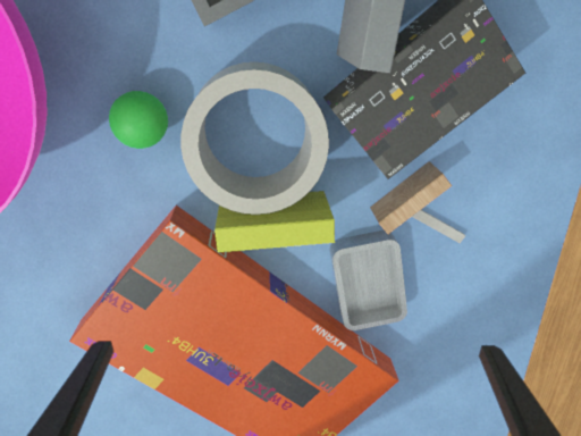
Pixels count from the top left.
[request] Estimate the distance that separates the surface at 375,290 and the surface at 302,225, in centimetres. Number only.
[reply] 12.5
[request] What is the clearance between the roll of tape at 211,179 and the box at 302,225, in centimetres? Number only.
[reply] 0.4
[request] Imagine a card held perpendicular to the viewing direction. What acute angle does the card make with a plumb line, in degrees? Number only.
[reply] 66
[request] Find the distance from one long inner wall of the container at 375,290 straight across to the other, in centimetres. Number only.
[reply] 4.7
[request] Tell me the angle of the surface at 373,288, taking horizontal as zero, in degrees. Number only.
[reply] 0
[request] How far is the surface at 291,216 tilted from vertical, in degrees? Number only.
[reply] 0
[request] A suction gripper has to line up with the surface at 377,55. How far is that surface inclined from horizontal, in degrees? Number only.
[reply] 0
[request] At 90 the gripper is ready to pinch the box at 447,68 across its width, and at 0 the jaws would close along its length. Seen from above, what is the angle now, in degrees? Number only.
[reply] 40
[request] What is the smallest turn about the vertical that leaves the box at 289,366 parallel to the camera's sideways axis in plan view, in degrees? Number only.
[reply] 41
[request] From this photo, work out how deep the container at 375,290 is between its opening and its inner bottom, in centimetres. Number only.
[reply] 1.4
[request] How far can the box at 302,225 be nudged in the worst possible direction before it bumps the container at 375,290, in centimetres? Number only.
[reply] 2.8
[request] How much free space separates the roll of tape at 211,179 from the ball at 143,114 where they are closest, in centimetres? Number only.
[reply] 1.3
